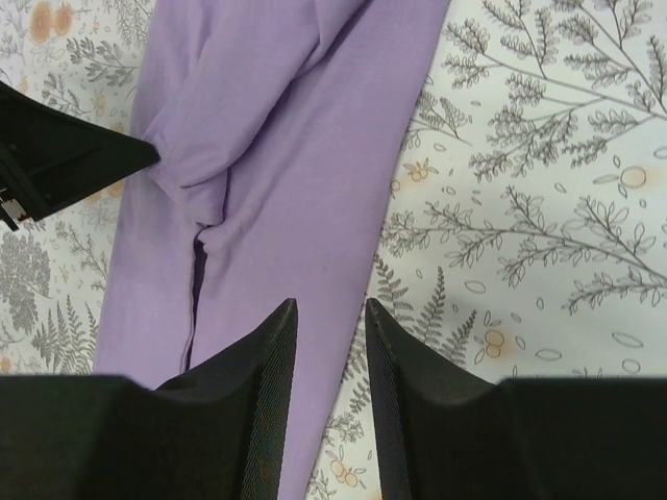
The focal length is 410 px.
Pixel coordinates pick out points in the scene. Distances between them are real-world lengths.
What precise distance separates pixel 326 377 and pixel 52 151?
20.4cm

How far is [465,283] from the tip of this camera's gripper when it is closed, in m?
0.09

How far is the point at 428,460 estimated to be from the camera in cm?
5.7

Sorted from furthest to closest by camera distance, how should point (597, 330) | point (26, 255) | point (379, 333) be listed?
point (26, 255) → point (597, 330) → point (379, 333)

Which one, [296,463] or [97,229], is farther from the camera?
[97,229]

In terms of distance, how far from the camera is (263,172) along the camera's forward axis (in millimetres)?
260

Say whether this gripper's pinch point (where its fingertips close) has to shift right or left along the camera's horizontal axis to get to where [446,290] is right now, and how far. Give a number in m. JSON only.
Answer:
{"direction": "right", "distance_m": 0.060}

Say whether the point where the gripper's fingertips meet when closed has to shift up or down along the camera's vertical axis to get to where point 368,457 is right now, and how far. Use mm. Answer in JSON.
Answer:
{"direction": "down", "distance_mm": 99}

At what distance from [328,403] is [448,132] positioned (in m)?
0.17

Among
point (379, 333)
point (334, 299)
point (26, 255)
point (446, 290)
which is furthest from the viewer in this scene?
point (26, 255)

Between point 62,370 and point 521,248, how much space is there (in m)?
0.42

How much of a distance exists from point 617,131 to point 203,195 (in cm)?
22.7

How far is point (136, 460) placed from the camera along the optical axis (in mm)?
37

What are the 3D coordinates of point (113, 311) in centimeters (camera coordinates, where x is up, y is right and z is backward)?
(-4.8, -18.6, -34.3)

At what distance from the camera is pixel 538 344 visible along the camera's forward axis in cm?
19.2

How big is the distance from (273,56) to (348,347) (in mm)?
174

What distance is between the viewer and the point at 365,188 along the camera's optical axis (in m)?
0.23

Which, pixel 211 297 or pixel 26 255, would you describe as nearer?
pixel 211 297

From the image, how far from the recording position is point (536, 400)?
3.3 cm

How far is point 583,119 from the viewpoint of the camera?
182 millimetres

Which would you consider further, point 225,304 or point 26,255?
point 26,255

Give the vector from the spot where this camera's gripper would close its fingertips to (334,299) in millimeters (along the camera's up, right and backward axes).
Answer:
(-7, 1, -90)

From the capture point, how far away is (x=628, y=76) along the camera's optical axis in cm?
17.3

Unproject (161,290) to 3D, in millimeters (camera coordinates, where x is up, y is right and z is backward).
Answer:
(-27, -130, -308)

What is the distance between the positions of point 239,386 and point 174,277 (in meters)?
0.25

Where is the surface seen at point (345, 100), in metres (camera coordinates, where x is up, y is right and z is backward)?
(0.089, 0.007, -0.236)

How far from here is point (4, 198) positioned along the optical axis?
21.2cm
